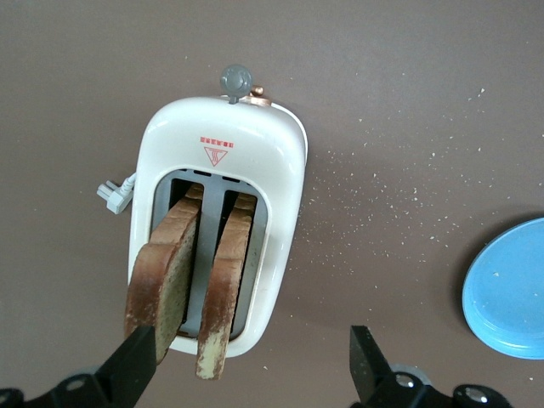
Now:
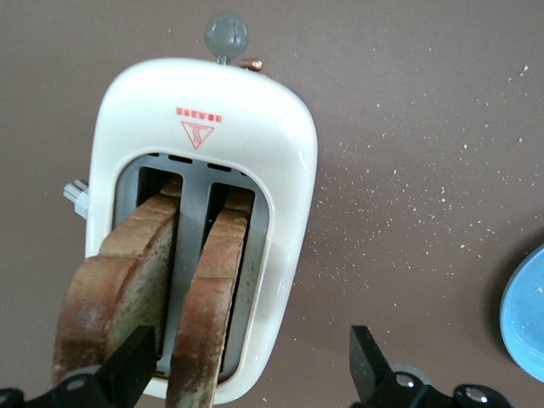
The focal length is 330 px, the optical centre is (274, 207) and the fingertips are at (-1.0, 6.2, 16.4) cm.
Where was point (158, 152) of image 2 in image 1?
[186, 168]
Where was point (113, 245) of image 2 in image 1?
[159, 236]
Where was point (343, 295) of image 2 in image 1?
[332, 278]
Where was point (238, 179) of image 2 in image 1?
[245, 188]
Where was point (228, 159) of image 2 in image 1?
[237, 174]
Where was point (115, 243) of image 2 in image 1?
[160, 235]
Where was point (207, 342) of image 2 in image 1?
[225, 300]
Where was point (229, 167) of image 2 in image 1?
[239, 179]
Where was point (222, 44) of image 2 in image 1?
[233, 88]
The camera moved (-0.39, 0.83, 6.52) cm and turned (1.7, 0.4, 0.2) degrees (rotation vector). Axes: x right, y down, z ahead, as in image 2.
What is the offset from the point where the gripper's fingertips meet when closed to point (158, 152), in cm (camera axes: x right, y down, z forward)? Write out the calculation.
Same point in image 1: (186, 168)
Lens distortion: small
Corrected for the turn = (186, 168) rotated by (-1.7, -0.4, -0.2) degrees = (184, 178)
Parallax in x = 184 - 158 = 26 px
Pixels from centre = 184 - 274 = -90 px
Depth = (focal length · move right - pixels from centre · move ahead) / parallax = (330 · (-0.39) - (-90) · 6.52) / 26 = (-128.7 - (-586.8)) / 26 = 458.1 / 26 = 17.6 cm
Right of the camera = (x - centre x) · depth / focal length = (158 - 274) · 17.6 / 330 = -6.2 cm
Down from the camera = (y - centre y) · depth / focal length = (152 - 207) · 17.6 / 330 = -2.9 cm
Offset = (right, down, depth) - fingertips = (-6.2, -2.9, 17.6) - (-1.0, 6.2, 16.4) = (-5.2, -9.1, 1.2) cm
Would closing now pinch that exact spot? no
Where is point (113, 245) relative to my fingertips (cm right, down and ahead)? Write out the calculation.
Same point in image 1: (159, 236)
Lens distortion: small
Corrected for the turn = (159, 236) rotated by (-1.7, -0.4, -0.2) degrees = (156, 246)
Parallax in x = 156 - 113 = 43 px
Pixels from centre = 156 - 274 = -118 px
Depth = (focal length · move right - pixels from centre · move ahead) / parallax = (330 · (-0.39) - (-118) · 6.52) / 43 = (-128.7 - (-769.36)) / 43 = 640.66 / 43 = 14.9 cm
Right of the camera = (x - centre x) · depth / focal length = (113 - 274) · 14.9 / 330 = -7.3 cm
Down from the camera = (y - centre y) · depth / focal length = (245 - 207) · 14.9 / 330 = 1.7 cm
Offset = (right, down, depth) - fingertips = (-7.3, 1.7, 14.9) - (-1.0, 6.2, 16.4) = (-6.3, -4.5, -1.5) cm
Would closing now pinch that exact spot? no
